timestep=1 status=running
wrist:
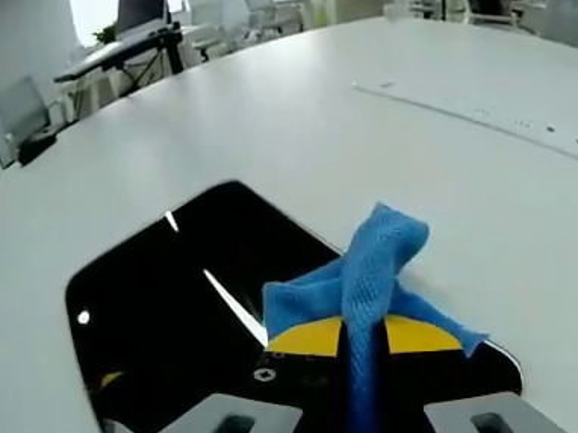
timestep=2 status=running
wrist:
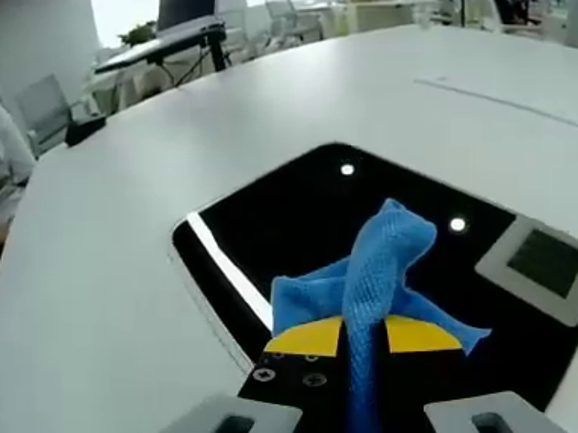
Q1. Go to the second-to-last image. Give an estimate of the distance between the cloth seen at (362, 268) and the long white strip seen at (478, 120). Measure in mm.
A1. about 228 mm

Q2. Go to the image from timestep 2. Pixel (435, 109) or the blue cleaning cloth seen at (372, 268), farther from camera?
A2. pixel (435, 109)

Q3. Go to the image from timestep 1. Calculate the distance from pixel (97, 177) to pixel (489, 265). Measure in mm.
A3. about 372 mm

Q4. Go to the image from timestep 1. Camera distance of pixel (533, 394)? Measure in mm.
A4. about 87 mm

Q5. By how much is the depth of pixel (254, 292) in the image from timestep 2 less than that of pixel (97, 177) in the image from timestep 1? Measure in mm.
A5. 155 mm

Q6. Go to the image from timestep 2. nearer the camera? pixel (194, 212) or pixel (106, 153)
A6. pixel (194, 212)

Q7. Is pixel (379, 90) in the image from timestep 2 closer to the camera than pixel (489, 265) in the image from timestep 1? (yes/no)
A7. no

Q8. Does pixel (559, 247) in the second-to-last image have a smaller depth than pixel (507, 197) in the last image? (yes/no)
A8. yes

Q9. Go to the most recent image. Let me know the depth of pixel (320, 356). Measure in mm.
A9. about 83 mm

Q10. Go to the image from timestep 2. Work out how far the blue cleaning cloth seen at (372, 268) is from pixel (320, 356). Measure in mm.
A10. about 45 mm

